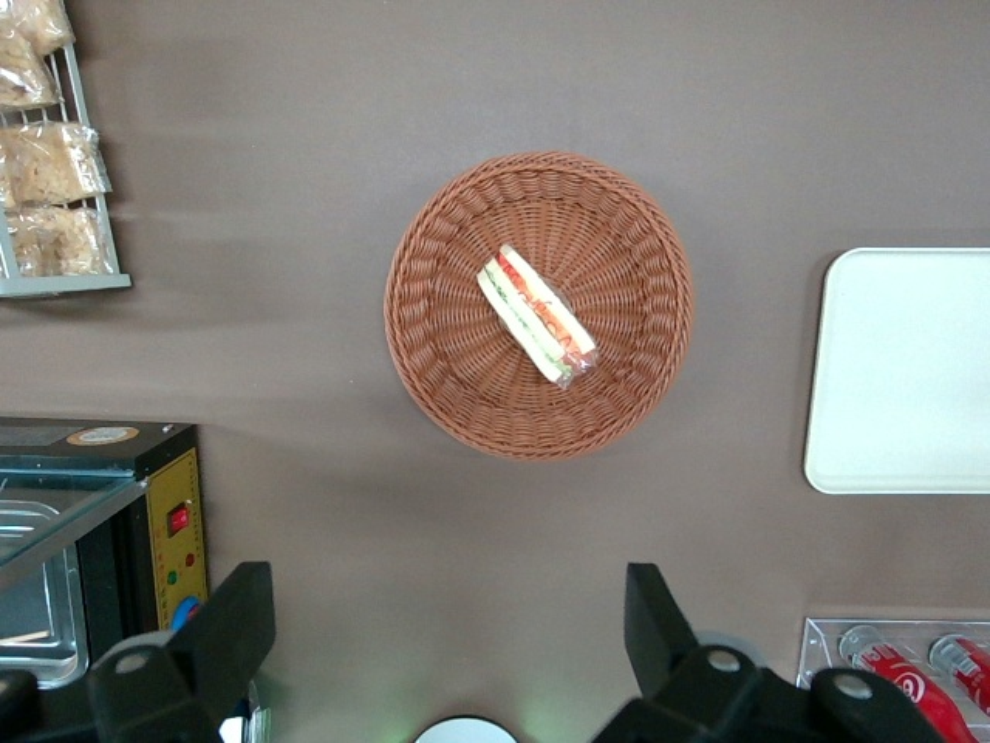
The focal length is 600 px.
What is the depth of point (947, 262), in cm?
61.2
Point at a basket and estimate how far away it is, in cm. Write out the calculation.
Pixel: (441, 372)
Endpoints: (384, 305), (692, 305)
Size in the image = 692 - 384 = 308 px
Real size ≈ 29.1 cm
Distance from the camera = focal length × real size / size in the image = 600 × 29.1 / 308 = 56.7 cm
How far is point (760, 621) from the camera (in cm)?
69.8
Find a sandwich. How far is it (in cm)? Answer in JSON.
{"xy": [537, 316], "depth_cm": 53.2}
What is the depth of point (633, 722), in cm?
8.3
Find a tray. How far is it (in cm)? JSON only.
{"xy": [905, 372], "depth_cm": 63.5}
